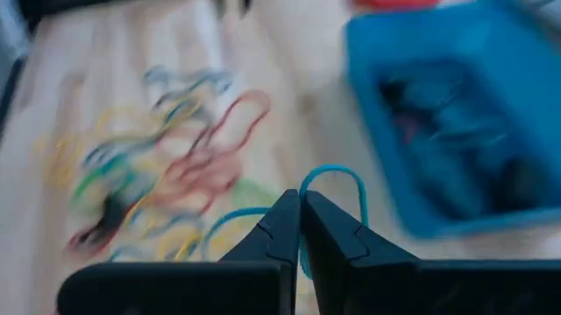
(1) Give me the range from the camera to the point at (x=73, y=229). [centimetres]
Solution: About 28.3 centimetres.
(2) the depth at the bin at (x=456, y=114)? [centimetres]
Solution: About 32.3 centimetres.
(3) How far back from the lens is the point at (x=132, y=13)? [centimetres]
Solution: About 49.7 centimetres.
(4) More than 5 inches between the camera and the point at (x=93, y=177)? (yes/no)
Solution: Yes.
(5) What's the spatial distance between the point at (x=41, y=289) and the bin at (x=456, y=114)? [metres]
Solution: About 0.452 metres.
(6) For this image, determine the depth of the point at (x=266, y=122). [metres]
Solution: About 0.340 metres.
